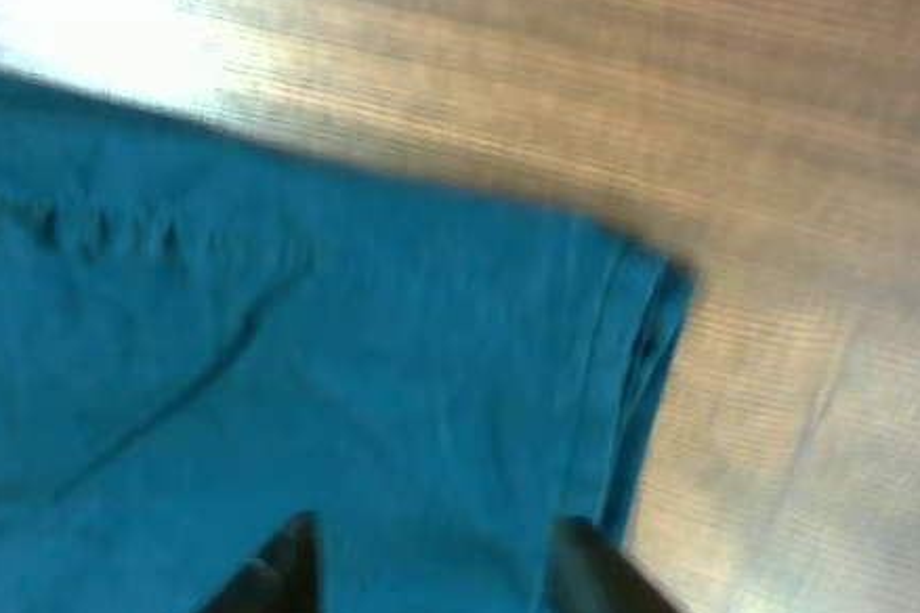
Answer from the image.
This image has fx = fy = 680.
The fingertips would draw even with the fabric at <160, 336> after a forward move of 10.5 centimetres.
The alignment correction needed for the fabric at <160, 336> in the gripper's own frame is 8.7 centimetres to the left and 2.3 centimetres down.
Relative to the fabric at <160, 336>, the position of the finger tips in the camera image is lower.
